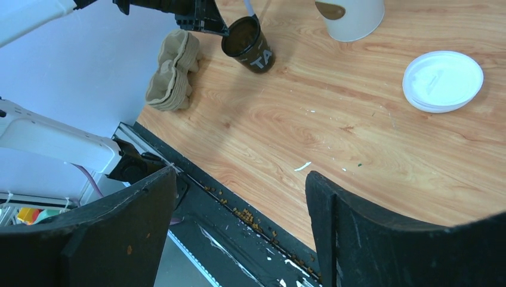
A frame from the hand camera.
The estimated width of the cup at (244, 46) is 8.0 cm.
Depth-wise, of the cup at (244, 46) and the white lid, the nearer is the white lid.
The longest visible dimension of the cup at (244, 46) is 11.4 cm.
